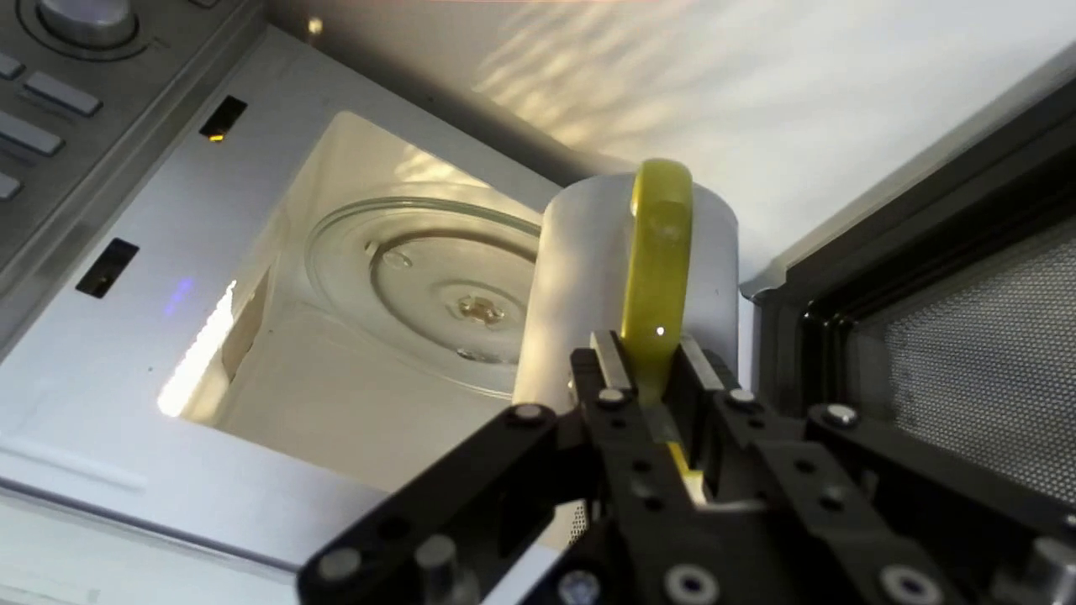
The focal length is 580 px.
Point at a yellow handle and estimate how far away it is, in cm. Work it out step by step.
Position in the image: (662, 198)
Edge pixels: (627, 280), (686, 284)
Size in pixels = √((686 − 627)² + (284 − 280)²) = 59 px
Physical size ≈ 1.6 cm
Distance from the camera = focal length × physical size ÷ size in pixels = 580 × 1.6 ÷ 59 = 15.7 cm
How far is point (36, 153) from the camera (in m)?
0.206
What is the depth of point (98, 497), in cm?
19.7
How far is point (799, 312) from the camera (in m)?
0.341
